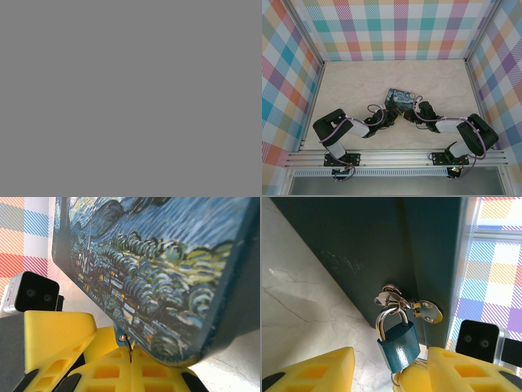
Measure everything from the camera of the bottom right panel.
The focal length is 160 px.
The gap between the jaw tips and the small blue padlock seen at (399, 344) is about 0.8cm.
